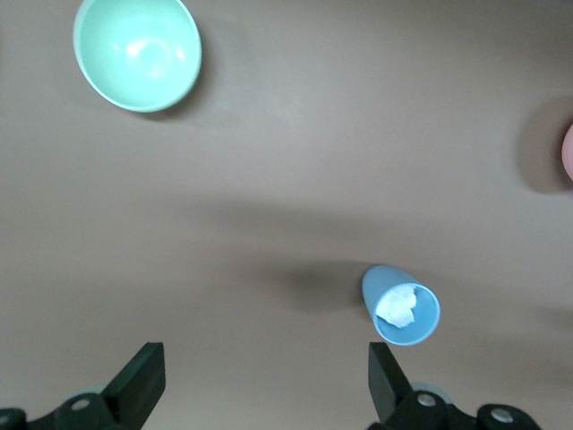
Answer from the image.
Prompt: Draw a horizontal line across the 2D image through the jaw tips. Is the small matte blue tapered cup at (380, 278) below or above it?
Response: above

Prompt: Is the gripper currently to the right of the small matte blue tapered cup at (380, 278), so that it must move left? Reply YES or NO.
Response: NO

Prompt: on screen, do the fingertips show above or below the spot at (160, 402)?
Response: above

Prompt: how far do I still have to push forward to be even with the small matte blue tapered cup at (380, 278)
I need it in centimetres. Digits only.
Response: 28.3

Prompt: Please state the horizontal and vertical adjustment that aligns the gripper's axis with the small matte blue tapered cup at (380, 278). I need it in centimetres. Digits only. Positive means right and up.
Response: [12.8, -3.9]

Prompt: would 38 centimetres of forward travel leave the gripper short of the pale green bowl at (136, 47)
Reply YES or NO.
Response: NO

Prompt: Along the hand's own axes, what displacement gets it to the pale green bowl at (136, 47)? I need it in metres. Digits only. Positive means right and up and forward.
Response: [-0.174, 0.246, 0.273]

